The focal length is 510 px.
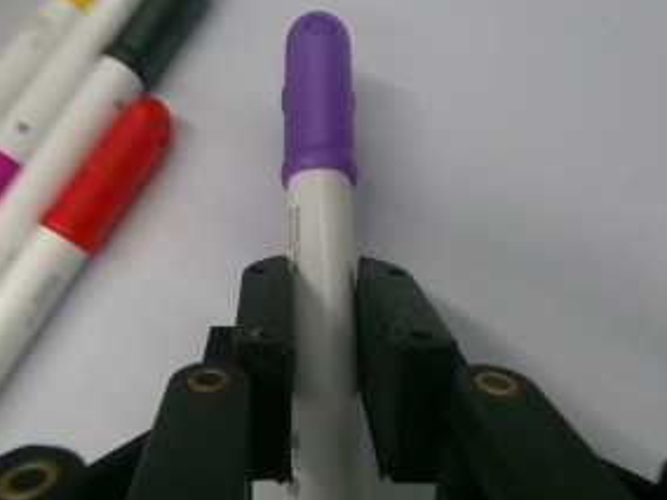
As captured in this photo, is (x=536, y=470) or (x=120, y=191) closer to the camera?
(x=536, y=470)

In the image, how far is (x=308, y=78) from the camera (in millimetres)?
118

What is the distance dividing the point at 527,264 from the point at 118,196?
108 millimetres

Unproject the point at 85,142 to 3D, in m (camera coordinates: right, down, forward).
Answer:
(-0.071, -0.031, 0.139)

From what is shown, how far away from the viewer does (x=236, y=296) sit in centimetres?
13.3

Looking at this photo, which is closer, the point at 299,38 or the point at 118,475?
the point at 118,475

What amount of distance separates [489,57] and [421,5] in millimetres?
28

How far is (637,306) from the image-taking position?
5.13 inches

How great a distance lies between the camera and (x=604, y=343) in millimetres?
127

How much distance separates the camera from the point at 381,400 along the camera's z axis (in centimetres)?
7.9

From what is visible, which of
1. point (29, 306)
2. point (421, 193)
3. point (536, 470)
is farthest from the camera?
point (421, 193)

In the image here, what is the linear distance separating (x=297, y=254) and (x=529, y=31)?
110 millimetres

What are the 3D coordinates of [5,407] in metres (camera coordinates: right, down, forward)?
(-0.087, 0.042, 0.124)

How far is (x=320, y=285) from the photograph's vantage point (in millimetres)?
94

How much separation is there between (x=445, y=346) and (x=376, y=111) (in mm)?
97

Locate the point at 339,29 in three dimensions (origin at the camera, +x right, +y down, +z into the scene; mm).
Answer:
(1, -55, 128)

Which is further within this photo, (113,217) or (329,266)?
(113,217)

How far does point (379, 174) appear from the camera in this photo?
5.70 inches

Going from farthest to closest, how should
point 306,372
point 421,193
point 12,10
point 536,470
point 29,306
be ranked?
point 12,10
point 421,193
point 29,306
point 306,372
point 536,470

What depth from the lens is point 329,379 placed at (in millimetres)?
88

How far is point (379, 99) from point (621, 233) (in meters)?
0.073

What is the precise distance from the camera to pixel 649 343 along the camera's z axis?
0.417ft

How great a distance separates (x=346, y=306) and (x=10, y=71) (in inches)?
5.19
